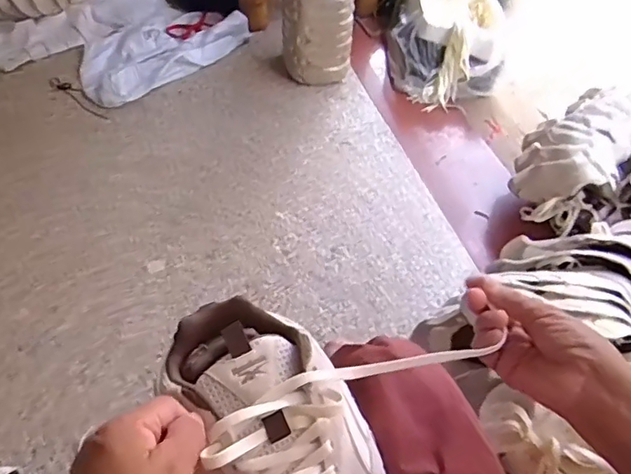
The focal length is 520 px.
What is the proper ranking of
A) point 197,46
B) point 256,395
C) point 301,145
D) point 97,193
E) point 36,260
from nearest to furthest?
1. point 256,395
2. point 36,260
3. point 97,193
4. point 301,145
5. point 197,46

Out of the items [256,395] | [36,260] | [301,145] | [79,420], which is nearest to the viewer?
[256,395]

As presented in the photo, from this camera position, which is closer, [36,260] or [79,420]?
[79,420]

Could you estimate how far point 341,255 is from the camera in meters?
1.088

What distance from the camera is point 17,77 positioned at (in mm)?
1408

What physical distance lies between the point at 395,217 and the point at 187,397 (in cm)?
89.4

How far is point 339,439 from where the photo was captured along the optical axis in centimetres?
36.3

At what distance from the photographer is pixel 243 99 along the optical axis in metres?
1.435

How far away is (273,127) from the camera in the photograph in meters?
1.348

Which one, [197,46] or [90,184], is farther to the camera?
[197,46]

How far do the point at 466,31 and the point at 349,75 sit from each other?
0.334m

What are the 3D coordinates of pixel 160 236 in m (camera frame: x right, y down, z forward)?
(-0.323, -0.002, 1.076)

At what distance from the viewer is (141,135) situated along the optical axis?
126.9cm

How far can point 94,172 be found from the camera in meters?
1.176

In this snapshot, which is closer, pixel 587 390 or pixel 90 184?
pixel 587 390

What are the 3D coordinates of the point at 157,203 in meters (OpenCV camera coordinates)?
(-0.349, -0.073, 1.136)

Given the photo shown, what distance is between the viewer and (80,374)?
0.874 meters

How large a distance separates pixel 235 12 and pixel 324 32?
1.313 feet

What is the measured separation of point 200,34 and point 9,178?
708mm

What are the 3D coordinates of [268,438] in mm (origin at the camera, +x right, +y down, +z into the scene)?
(-32, 133, 346)

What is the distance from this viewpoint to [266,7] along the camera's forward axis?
162.0cm

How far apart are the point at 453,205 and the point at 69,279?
914mm

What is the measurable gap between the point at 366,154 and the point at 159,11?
90.0 centimetres
